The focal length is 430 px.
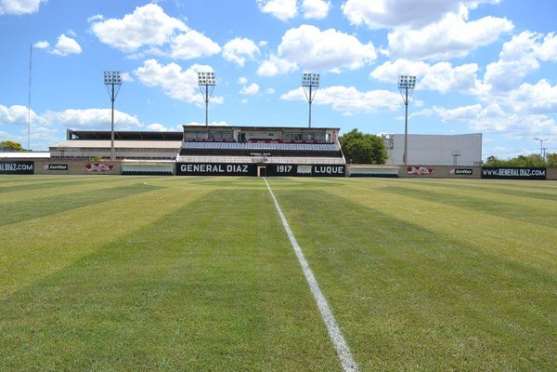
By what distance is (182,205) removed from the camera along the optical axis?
17297 millimetres

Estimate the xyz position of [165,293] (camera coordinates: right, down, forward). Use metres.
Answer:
(-1.50, 1.42, 5.74)

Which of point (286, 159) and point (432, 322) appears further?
point (286, 159)

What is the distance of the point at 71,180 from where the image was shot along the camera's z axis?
3597 centimetres

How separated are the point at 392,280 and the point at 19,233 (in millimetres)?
8521

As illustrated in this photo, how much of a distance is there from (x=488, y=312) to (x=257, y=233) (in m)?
6.11

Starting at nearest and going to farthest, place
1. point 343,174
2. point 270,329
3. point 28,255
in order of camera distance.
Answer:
point 270,329, point 28,255, point 343,174

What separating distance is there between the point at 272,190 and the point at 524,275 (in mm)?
20922

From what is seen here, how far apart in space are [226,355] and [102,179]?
127 feet

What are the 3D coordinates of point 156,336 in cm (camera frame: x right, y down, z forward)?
(-123, 151, 436)

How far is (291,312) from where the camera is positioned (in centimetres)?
503

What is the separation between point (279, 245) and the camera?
9109mm

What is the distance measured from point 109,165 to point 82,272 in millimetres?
58217

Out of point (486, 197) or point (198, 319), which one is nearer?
point (198, 319)

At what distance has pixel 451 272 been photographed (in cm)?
702

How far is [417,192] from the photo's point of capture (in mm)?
26750

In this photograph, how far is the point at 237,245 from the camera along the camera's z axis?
29.5ft

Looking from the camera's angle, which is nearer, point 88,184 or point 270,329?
point 270,329

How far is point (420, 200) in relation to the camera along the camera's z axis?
2128cm

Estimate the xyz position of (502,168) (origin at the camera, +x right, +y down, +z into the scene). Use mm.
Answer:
(33408, -2559, 64500)

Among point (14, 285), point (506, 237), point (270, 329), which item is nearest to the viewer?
point (270, 329)

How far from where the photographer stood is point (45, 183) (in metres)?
30.9

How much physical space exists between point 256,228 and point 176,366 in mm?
7649
